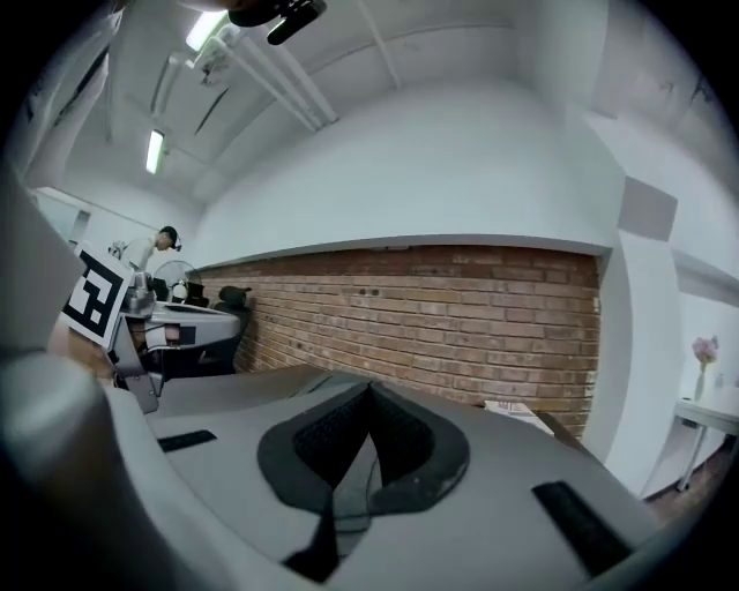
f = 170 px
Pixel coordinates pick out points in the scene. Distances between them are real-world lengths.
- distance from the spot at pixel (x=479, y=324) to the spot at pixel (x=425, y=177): 71.1 centimetres.
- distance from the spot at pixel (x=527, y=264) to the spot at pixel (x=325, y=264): 104.5 centimetres.
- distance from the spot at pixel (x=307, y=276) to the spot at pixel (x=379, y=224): 58.6 centimetres.
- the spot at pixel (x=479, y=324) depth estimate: 63.5 centimetres.
